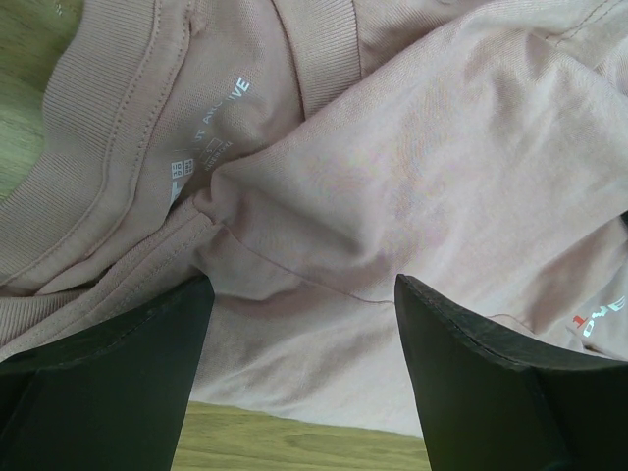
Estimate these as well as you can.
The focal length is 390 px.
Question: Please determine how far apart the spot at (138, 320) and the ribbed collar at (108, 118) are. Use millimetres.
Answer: 59 mm

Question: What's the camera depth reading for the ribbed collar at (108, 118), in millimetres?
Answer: 110 mm

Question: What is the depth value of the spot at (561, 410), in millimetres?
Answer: 53 mm

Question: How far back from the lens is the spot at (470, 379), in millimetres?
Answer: 78 mm

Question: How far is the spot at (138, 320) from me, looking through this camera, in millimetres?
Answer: 98 mm

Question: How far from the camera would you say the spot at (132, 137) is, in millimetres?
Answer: 115 mm

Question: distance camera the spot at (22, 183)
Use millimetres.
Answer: 115 mm

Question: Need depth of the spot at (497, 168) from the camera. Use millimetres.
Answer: 168 mm

